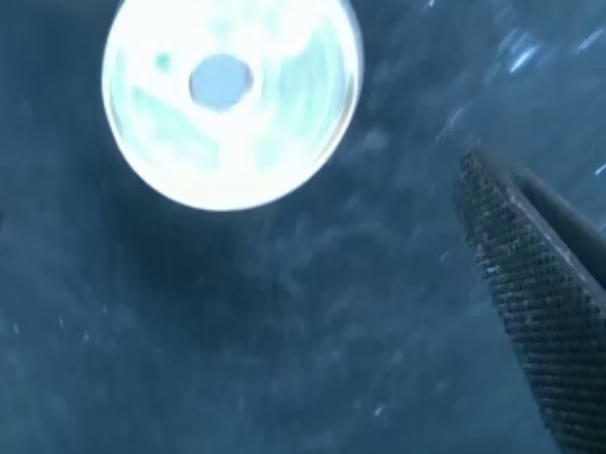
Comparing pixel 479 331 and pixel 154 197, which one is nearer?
pixel 154 197

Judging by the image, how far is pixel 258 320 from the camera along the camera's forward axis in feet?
0.77

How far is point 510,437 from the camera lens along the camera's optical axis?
1.005ft

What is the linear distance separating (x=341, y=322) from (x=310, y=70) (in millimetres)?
116

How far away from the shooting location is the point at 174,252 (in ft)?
0.69

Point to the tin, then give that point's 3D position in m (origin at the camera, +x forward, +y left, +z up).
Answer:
(231, 72), at (0.155, 0.018, 0.039)

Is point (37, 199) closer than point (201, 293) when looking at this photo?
Yes

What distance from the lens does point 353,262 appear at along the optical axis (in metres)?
0.24

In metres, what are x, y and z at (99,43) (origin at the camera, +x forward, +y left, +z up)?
(0.172, 0.059, 0.054)

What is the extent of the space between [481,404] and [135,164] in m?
0.20

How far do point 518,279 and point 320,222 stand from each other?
0.12 meters

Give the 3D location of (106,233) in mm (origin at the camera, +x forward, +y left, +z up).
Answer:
(199, 65, -2)

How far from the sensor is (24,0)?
0.16 metres

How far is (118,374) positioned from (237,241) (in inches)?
2.68

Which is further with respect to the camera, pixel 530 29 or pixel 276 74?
pixel 530 29

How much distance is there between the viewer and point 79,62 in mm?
172

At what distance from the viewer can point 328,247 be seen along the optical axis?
22.9cm

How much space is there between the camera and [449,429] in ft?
0.96
